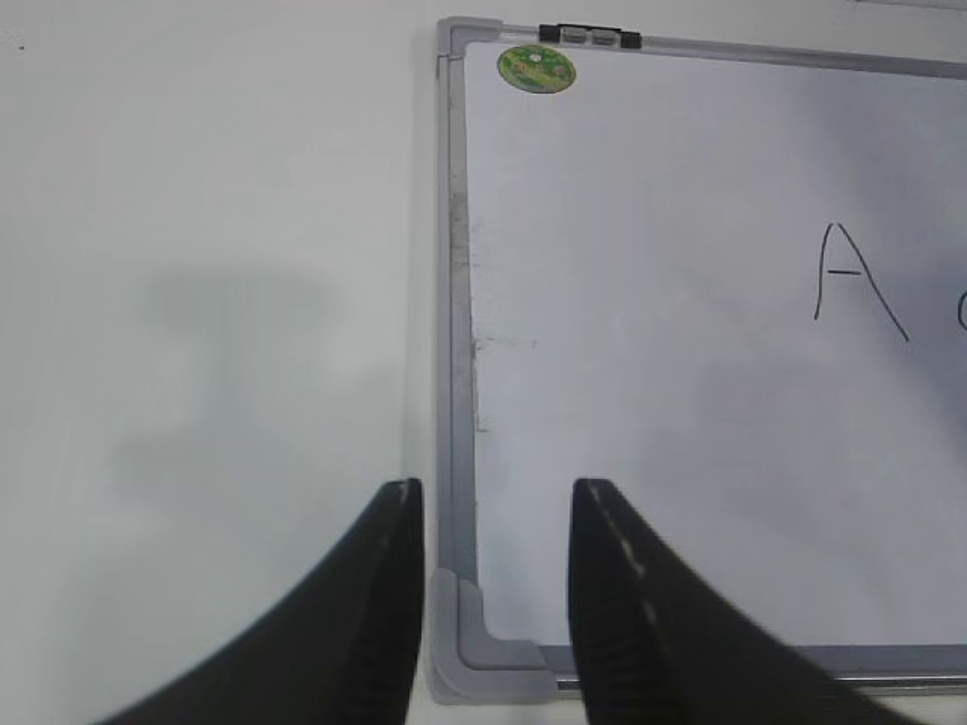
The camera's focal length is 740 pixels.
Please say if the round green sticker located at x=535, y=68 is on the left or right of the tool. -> right
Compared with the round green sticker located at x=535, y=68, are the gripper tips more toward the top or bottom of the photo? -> bottom
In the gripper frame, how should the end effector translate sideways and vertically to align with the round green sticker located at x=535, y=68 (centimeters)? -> 2.8 centimeters to the right, then 6.2 centimeters up
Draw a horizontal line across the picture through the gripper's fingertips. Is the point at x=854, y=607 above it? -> no
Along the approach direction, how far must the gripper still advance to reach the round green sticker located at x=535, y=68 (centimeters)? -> ~40.6 centimeters
